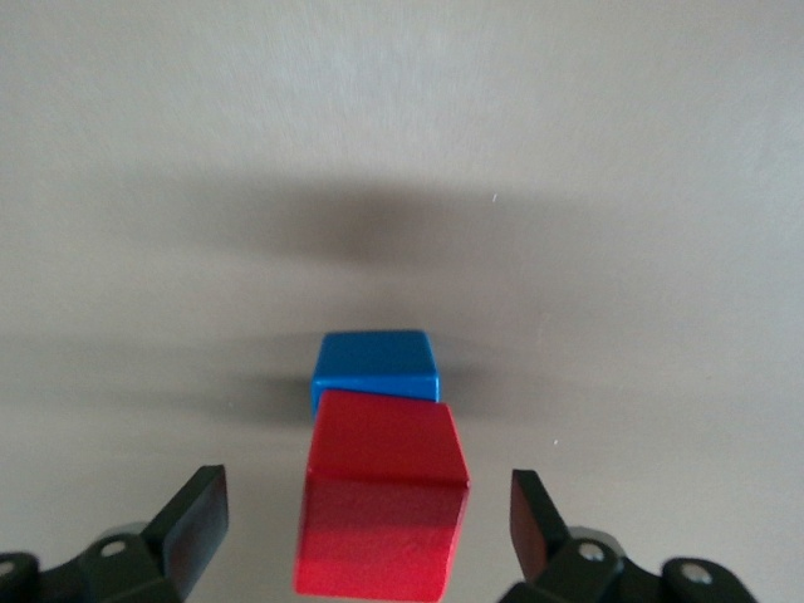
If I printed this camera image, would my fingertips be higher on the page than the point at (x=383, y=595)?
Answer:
Yes
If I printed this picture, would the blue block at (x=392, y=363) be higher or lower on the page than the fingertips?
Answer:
Higher
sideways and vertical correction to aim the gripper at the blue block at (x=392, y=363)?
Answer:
0.006 m to the right, 0.031 m up
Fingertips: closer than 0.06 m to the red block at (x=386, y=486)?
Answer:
Yes
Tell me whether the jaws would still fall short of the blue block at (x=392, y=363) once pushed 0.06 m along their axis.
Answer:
No
